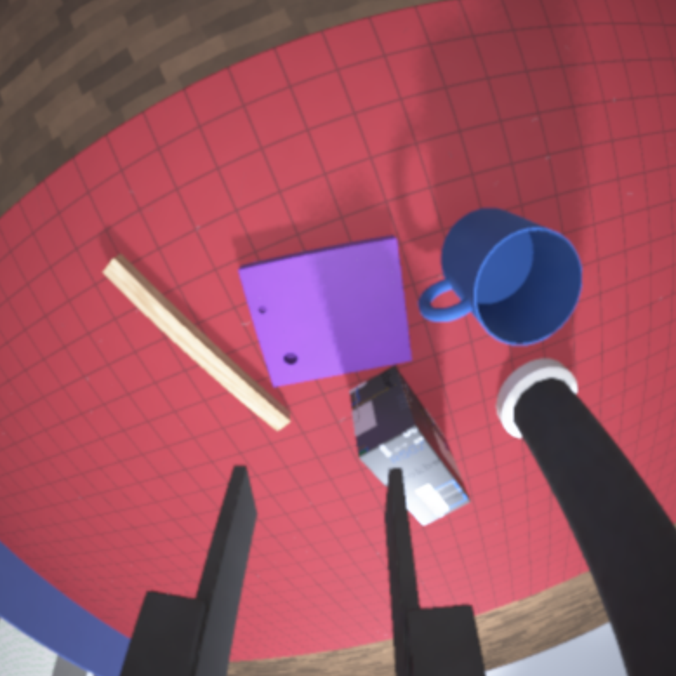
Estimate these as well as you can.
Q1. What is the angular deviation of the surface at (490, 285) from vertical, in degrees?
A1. 90°

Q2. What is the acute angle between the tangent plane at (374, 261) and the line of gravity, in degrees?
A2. 90°

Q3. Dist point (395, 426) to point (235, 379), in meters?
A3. 0.146 m

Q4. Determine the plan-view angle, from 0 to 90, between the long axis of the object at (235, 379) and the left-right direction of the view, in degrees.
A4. 50°

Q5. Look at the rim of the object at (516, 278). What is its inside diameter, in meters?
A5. 0.084 m

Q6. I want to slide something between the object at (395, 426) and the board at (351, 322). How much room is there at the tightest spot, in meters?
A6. 0.008 m

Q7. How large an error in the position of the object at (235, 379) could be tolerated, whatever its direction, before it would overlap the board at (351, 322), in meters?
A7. 0.015 m

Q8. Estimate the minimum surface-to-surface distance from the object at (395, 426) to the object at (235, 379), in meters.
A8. 0.061 m

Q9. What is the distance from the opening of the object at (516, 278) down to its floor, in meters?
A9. 0.076 m

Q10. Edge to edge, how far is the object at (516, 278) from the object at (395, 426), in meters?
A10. 0.069 m

